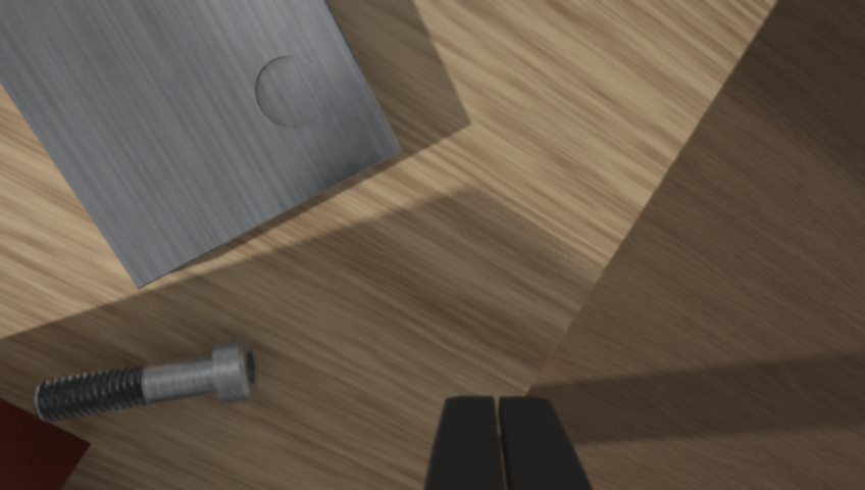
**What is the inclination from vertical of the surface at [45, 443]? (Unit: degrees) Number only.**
0

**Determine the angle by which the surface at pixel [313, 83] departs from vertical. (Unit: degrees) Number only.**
90

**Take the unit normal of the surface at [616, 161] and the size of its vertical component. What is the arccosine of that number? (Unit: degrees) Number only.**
0

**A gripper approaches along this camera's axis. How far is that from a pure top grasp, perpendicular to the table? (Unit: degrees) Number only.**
14

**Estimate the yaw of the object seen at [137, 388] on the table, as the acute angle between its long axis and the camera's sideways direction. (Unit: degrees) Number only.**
7

